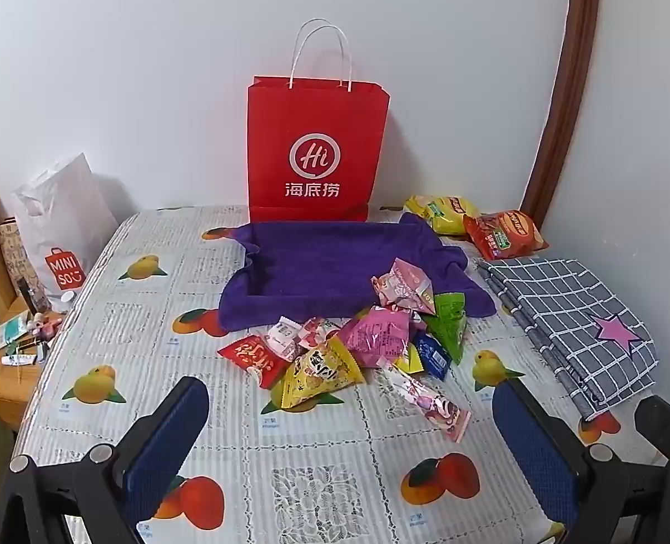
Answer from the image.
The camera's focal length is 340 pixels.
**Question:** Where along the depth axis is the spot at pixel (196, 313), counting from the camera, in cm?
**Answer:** Estimated at 44 cm.

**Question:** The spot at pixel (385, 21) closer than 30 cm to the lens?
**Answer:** No.

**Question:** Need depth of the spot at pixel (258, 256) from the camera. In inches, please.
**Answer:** I'd say 20 in.

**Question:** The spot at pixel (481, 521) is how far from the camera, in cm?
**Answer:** It's about 24 cm away.

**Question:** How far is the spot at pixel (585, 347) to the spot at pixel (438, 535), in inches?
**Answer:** Around 14 in.

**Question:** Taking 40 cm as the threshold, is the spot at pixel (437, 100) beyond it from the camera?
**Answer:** Yes.

